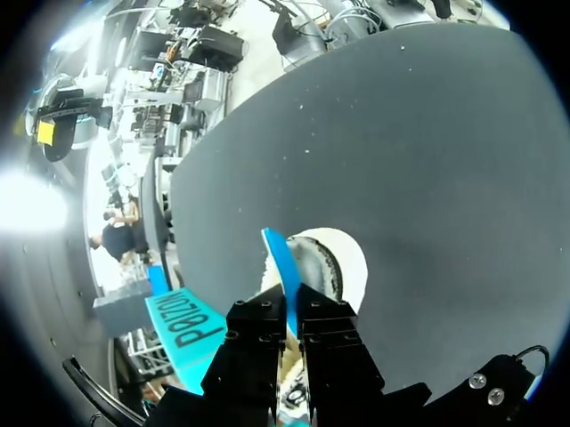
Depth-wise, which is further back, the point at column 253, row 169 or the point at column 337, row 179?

point at column 253, row 169

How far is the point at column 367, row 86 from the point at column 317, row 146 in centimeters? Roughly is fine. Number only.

8

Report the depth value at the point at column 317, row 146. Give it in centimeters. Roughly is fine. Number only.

17

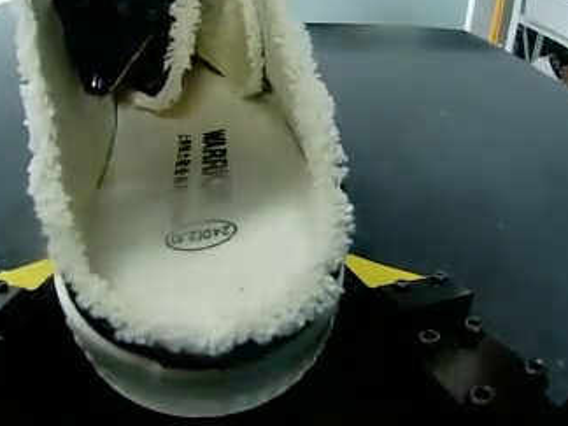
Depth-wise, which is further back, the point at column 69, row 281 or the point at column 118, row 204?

point at column 118, row 204

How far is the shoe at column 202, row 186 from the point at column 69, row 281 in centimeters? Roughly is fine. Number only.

5

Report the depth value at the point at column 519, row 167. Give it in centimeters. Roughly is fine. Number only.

19

